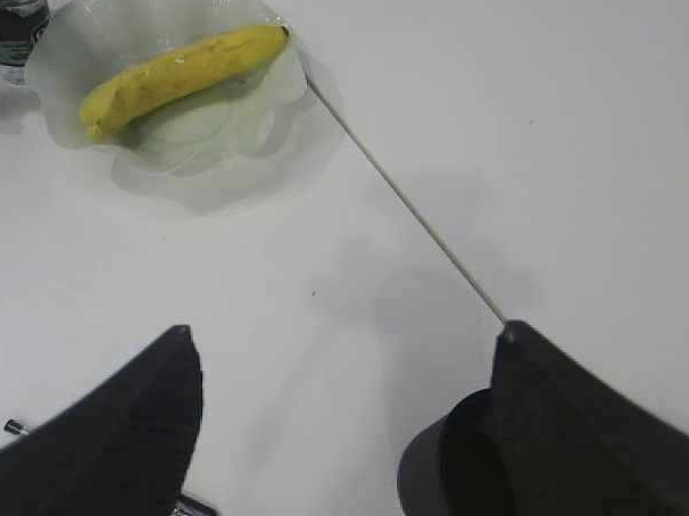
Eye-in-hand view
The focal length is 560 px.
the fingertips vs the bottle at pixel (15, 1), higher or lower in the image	lower
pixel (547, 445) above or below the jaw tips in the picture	below
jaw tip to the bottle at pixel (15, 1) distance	43 cm
